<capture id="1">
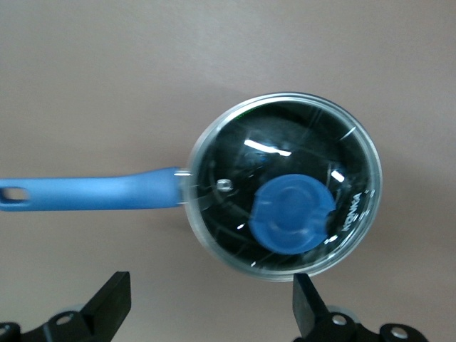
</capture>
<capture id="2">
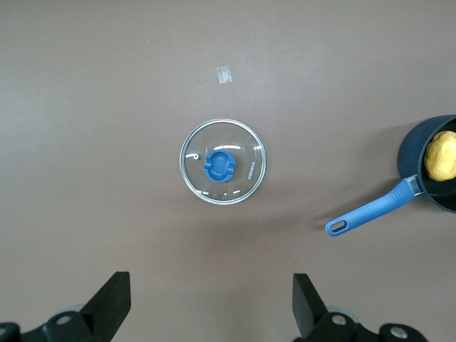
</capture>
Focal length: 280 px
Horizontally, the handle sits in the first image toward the left.
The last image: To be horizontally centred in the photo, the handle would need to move left.
